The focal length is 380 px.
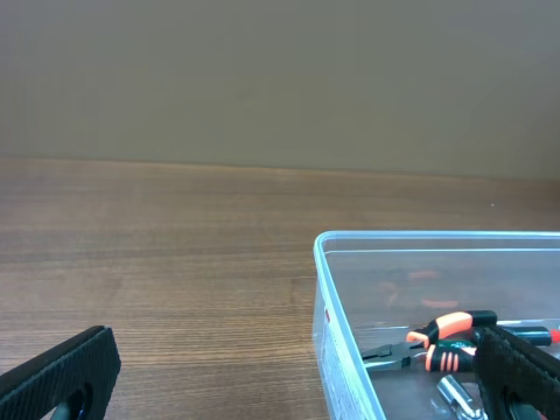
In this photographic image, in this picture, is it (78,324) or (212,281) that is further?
(212,281)

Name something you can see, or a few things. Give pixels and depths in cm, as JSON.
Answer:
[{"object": "orange pliers", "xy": [438, 338], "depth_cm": 31.0}, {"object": "container", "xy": [333, 315], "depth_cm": 22.0}, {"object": "plain beige wall", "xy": [274, 70], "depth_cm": 55.3}]

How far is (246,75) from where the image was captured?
0.55 m

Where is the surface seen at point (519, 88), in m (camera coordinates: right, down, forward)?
(0.397, -0.202, 0.603)

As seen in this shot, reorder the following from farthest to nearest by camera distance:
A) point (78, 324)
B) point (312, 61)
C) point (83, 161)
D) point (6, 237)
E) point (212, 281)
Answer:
point (83, 161) → point (312, 61) → point (6, 237) → point (212, 281) → point (78, 324)

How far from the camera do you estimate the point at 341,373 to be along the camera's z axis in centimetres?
21.2

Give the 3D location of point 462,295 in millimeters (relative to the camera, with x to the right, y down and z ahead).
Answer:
(166, 78, 335)

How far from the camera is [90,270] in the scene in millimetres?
375

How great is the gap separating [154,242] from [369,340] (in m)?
0.25

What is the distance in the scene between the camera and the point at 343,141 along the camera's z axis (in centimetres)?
62.2

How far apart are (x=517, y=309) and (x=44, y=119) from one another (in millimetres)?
646

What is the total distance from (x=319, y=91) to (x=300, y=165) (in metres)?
0.12

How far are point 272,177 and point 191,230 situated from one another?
187 millimetres

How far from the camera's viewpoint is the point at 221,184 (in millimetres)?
558

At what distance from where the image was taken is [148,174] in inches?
22.40

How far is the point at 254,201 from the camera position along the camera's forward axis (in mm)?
524

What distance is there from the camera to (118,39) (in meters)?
0.51
